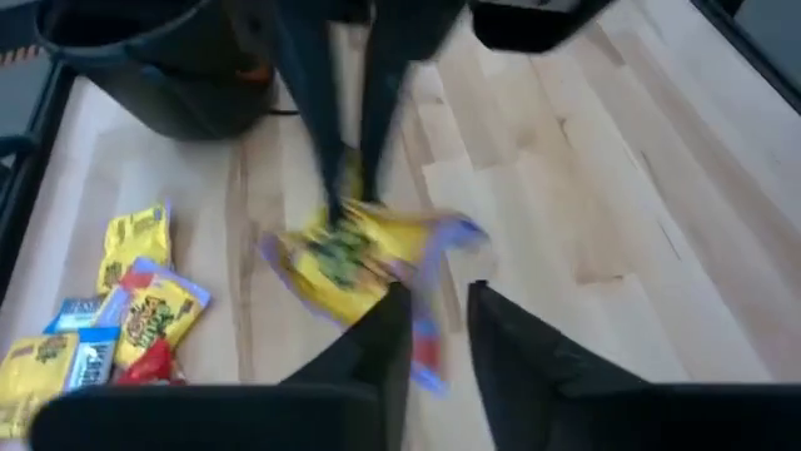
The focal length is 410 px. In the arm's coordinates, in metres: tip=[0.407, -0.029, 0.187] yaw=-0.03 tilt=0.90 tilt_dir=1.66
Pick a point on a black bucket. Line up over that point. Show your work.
Black bucket: pixel (164, 75)
Going straight down, the gripper lands at: (463, 404)
Gap right in the picture ≈ -0.218 m
Gap up in the picture ≈ 0.236 m
Picture right, in the arm's axes = (cos(yaw), sin(yaw)) = (cos(-0.03), sin(-0.03)) = (1.000, -0.030)
Picture up, in the arm's axes = (-sin(yaw), cos(yaw)) = (0.030, 1.000)
Move = gap right · picture right + gap up · picture up = -0.218 · (1.000, -0.030) + 0.236 · (0.030, 1.000) = (-0.211, 0.243) m
Target = tip + move = (0.407, -0.029) + (-0.211, 0.243) = (0.196, 0.214) m
Distance to move = √((-0.211)² + 0.243²) = 0.322 m
Lined up to begin with (within 0.02 m)? 0.322 ≥ 0.02, so no
